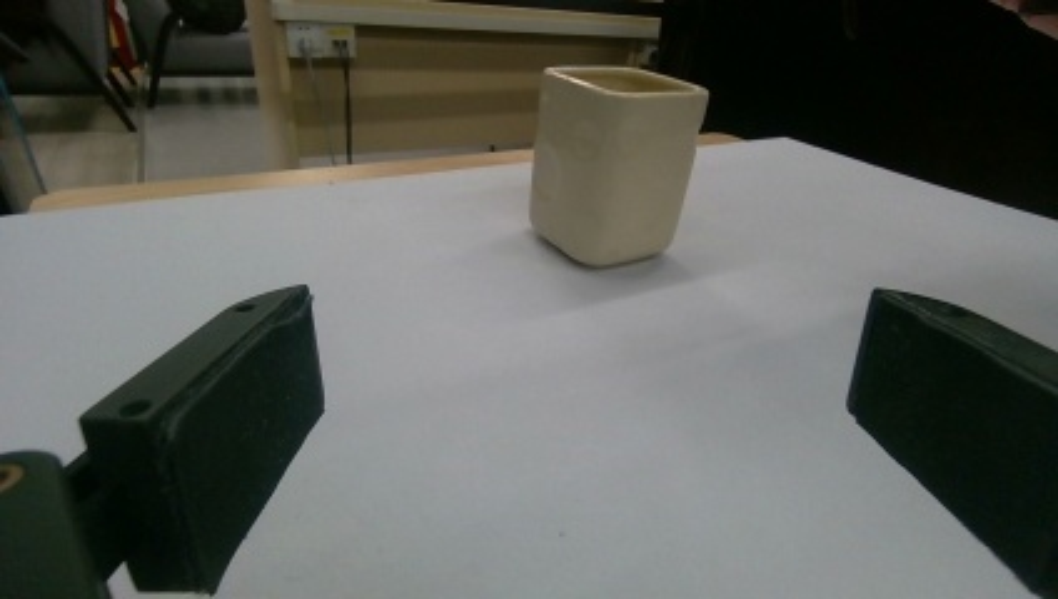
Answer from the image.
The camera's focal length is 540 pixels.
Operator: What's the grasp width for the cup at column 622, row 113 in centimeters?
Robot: Approx. 9.7 centimetres.
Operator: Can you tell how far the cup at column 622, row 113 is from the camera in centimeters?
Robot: Approx. 28.5 centimetres.
